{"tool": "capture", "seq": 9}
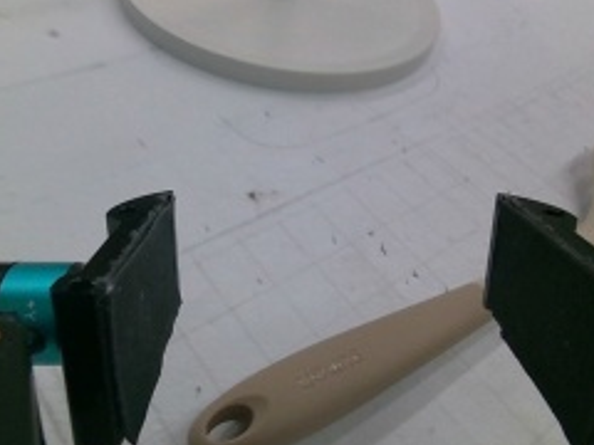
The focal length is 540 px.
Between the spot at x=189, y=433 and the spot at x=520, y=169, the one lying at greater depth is the spot at x=520, y=169.
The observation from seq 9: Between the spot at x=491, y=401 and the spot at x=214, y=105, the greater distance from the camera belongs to the spot at x=214, y=105.
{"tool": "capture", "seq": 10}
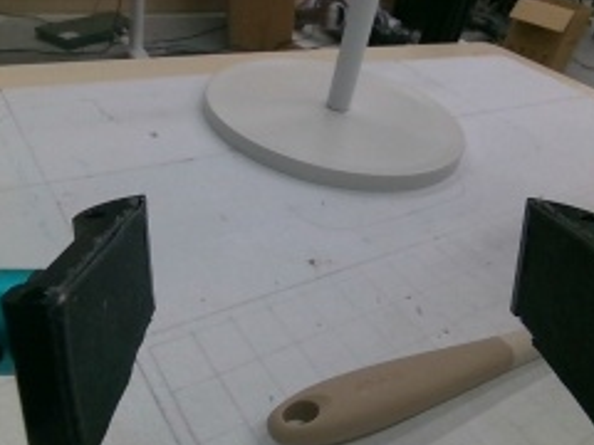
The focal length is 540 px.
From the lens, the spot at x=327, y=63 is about 51.3 centimeters away.
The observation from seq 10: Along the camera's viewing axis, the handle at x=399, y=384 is 21.5 centimeters out.
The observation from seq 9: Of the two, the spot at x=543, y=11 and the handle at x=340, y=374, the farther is the spot at x=543, y=11.
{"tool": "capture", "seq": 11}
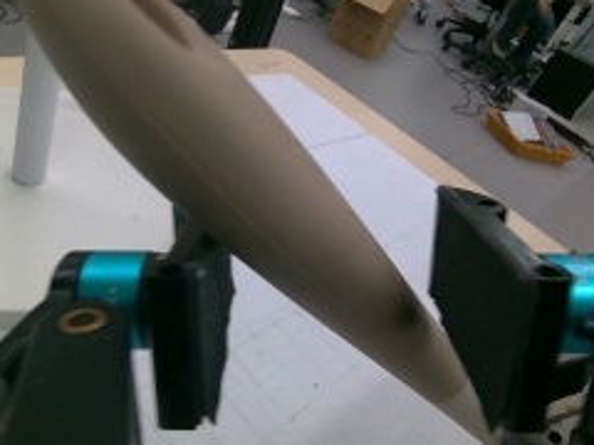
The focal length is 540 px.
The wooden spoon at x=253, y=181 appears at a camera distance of 7.9 centimeters.
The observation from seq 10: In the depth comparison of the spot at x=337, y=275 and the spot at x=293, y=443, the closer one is the spot at x=293, y=443.
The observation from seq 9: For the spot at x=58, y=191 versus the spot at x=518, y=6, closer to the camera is the spot at x=58, y=191.
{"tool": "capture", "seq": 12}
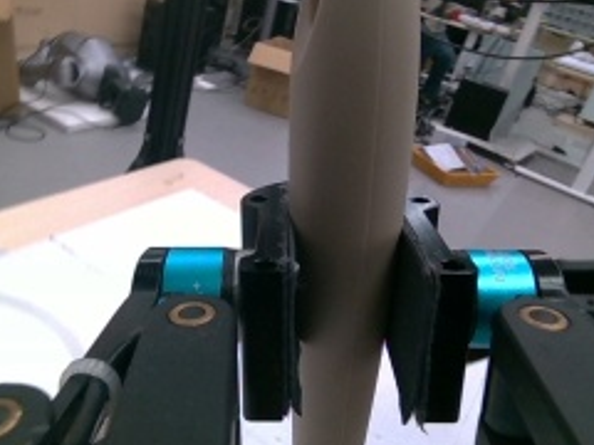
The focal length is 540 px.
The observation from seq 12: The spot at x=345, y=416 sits 10.2 centimeters from the camera.
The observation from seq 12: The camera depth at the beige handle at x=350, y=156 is 8.3 centimeters.
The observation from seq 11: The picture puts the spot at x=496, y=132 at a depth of 268.5 centimeters.
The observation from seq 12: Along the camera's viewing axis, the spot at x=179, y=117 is 145.3 centimeters out.
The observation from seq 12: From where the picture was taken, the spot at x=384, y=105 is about 8.0 centimeters away.
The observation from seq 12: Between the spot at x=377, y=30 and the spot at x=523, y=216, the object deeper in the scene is the spot at x=523, y=216.
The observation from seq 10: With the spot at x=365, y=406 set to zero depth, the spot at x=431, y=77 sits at 37.0 centimeters.
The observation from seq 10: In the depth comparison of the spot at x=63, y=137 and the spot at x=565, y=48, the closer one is the spot at x=63, y=137.
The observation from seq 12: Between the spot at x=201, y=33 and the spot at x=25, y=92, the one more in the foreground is the spot at x=201, y=33.
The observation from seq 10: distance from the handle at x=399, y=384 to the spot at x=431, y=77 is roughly 43.2 centimeters
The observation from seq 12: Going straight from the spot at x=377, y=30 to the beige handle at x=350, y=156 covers 1.9 centimeters.
